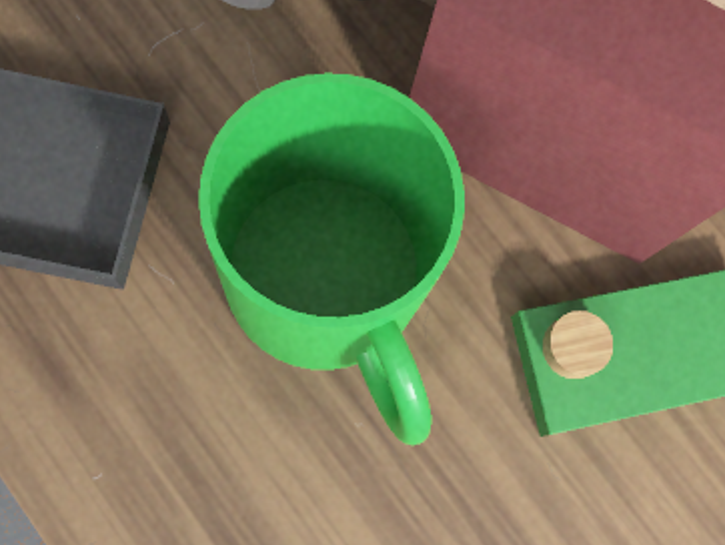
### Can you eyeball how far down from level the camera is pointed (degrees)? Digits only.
77

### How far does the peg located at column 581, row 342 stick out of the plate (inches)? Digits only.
0.5

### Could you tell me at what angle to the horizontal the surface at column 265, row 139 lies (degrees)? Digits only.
90

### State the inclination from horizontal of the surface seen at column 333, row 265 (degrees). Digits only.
0

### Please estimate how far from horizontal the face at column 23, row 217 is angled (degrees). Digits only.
0

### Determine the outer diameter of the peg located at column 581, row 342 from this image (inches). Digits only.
0.9

